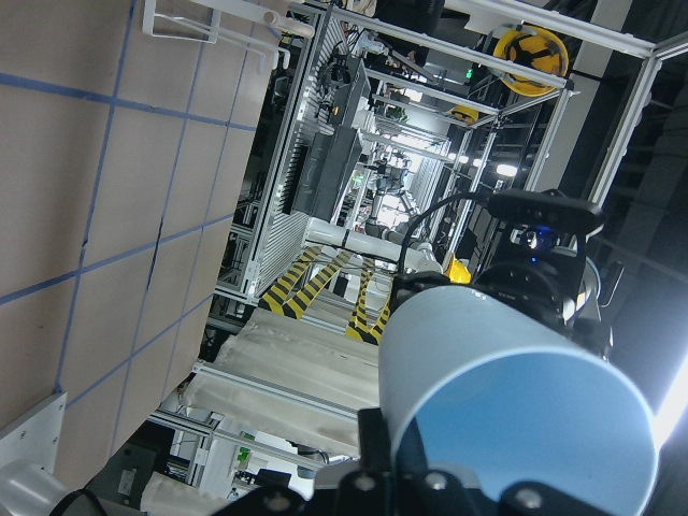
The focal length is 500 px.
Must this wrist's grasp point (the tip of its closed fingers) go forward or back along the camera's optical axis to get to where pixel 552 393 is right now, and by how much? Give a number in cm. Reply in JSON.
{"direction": "forward", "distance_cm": 2.2}

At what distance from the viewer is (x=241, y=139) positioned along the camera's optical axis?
1244 mm

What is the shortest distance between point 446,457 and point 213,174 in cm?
102.5

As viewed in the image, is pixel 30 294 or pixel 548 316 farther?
pixel 30 294

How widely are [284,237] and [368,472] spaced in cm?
235.8

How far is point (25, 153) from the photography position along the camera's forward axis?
0.522m

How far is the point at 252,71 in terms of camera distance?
3.796 feet

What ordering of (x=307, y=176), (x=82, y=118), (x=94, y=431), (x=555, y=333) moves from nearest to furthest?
1. (x=555, y=333)
2. (x=82, y=118)
3. (x=94, y=431)
4. (x=307, y=176)

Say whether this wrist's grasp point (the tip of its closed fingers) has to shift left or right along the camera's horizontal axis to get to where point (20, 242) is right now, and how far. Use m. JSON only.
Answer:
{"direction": "left", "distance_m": 0.380}

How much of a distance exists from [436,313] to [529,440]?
65 mm

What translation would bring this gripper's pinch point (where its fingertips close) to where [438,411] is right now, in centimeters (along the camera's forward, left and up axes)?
(5.1, -2.6, -0.7)

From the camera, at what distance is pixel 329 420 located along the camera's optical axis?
257.7 cm

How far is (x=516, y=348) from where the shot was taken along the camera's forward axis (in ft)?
0.432

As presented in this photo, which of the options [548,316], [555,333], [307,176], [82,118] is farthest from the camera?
[307,176]

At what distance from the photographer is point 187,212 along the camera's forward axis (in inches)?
41.10

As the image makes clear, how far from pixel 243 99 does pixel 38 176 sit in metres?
0.677

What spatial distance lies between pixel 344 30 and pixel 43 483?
214.8 cm

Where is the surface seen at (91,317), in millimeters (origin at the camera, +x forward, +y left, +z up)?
(781, 400, -90)

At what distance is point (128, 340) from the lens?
3.115 feet

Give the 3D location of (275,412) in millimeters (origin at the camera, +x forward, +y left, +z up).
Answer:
(2531, 361, -773)

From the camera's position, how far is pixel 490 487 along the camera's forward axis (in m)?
0.195

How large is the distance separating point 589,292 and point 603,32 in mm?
1067

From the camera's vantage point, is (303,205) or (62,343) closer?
(62,343)

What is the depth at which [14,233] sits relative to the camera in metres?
0.546

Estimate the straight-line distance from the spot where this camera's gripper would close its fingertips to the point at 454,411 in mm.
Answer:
60

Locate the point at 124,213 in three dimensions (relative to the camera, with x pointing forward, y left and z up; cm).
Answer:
(77.6, 34.7, 7.3)

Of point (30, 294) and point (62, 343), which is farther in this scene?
point (62, 343)
